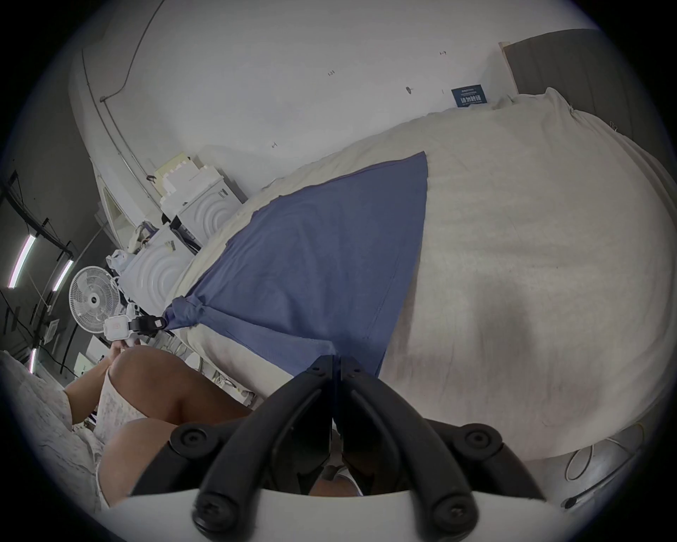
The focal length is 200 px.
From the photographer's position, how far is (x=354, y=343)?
0.16m

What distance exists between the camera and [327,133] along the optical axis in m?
1.07

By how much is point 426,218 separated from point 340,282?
13.8 centimetres

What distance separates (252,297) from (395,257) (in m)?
0.23

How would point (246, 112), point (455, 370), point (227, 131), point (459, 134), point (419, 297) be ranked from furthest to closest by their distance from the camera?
point (227, 131), point (246, 112), point (459, 134), point (419, 297), point (455, 370)

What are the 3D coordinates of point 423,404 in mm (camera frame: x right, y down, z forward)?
(59, 94, 112)

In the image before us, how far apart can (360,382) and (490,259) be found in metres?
0.16

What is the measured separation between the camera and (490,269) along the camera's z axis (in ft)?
0.48

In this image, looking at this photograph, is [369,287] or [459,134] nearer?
[369,287]

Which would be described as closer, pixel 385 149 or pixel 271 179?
pixel 385 149

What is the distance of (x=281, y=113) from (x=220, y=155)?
2.599ft

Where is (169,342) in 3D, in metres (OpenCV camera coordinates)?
(-2.077, 0.870, 1.767)

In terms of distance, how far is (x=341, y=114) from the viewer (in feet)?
3.11

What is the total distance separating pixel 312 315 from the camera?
21.1 cm

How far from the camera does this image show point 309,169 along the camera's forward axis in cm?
97.0

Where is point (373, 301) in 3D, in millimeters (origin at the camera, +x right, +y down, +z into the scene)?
(33, 29, 185)

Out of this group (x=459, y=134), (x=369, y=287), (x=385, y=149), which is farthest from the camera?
(x=385, y=149)

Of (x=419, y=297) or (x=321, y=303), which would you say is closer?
(x=419, y=297)

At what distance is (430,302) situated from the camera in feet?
0.53

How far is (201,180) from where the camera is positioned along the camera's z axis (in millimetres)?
1323

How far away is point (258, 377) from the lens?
22.7 centimetres

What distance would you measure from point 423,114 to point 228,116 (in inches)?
54.74

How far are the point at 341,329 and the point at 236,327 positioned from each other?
7.34 inches
